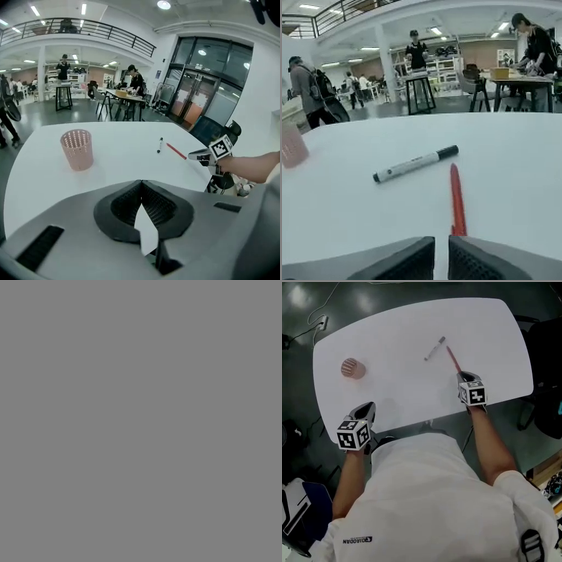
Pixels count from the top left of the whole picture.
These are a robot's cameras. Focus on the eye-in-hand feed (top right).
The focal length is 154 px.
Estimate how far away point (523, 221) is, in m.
0.15
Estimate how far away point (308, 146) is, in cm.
41.8
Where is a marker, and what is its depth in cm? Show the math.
Position in the image: (416, 164)
Edge pixels: (373, 179), (457, 148)
Size in pixels = √((457 − 373)² + (179 − 148)²) = 90 px
True size ≈ 14.5 cm
Distance from the camera = focal length × true size / size in pixels = 154 × 14.5 / 90 = 24.8 cm
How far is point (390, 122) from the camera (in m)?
0.49
